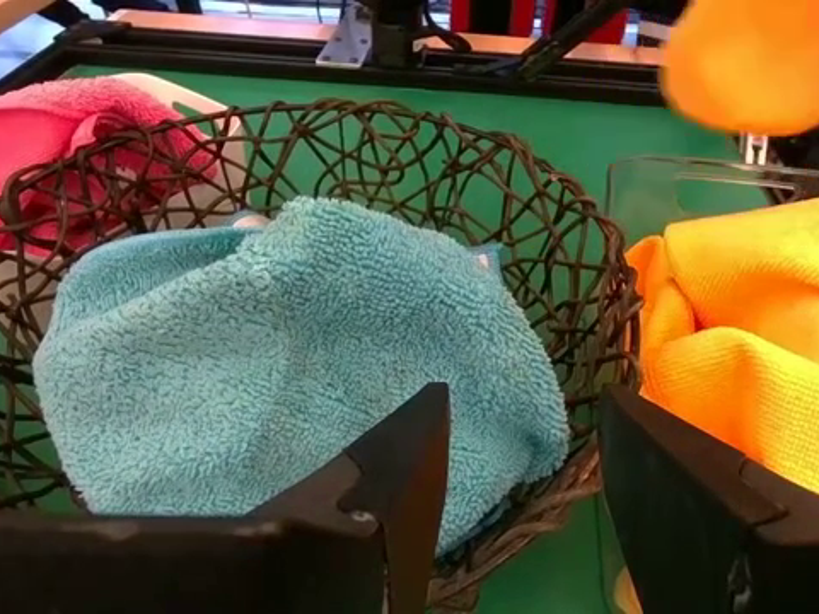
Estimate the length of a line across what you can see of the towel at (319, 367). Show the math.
Physical size ≈ 17.9 cm
Endpoints: (45, 337), (561, 394)
Apparent size = √((561 - 45)² + (394 - 337)²) = 519 px
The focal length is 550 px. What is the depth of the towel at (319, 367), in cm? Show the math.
Distance from the camera = focal length · physical size / apparent size = 550 · 17.9 / 519 = 19.0 cm
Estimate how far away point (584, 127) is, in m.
0.576
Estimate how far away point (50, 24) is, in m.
0.672
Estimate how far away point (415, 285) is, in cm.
17.6
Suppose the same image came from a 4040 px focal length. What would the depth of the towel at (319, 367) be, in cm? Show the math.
Distance from the camera = focal length · physical size / apparent size = 4040 · 17.9 / 519 = 139.3 cm
